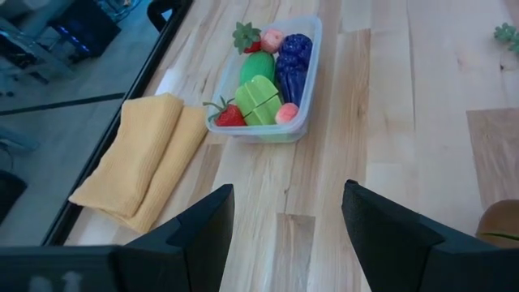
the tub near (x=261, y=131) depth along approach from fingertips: 16cm
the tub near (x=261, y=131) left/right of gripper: left
